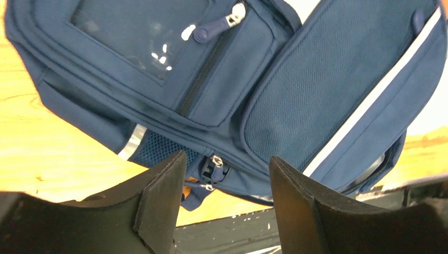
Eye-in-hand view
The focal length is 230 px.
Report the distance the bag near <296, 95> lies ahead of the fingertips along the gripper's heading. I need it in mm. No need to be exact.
~78 millimeters
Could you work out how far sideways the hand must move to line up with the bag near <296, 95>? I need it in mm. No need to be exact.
62 millimeters to the right
